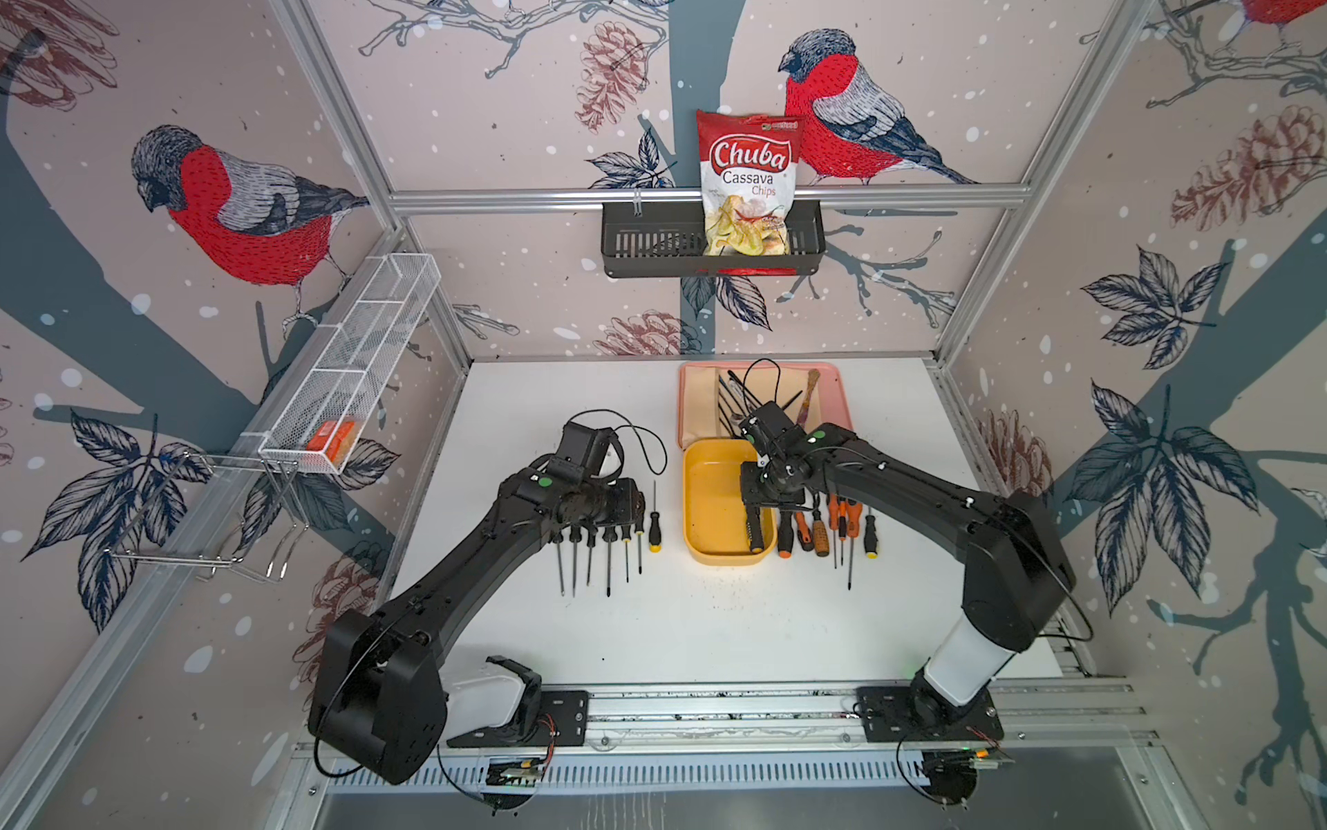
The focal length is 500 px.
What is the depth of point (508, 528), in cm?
52.6
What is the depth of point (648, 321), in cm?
122.1
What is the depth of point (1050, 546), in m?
0.475
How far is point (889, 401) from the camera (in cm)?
114.9
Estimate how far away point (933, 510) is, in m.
0.506
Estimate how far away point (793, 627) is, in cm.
83.1
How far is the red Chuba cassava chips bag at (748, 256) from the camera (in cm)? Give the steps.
Actual size ≈ 14.3 cm
Edge pixels: (707, 256), (788, 257)
Size in the image = √((788 − 707)² + (257 − 256)²) = 81 px
Distance = focal length × actual size ÷ size in the image = 500 × 14.3 ÷ 81 = 88.3 cm
